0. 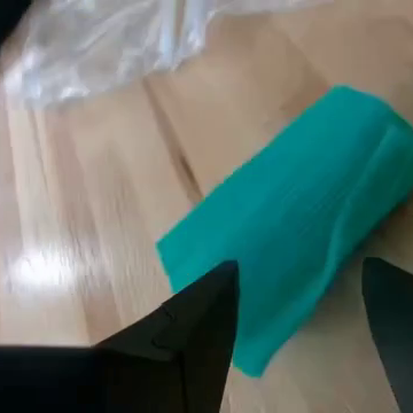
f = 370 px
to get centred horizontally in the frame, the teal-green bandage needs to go left.
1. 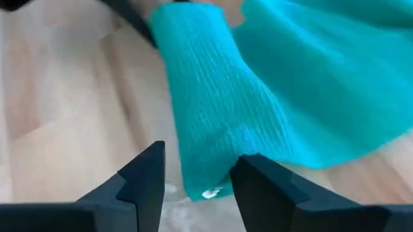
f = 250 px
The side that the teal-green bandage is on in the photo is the right.
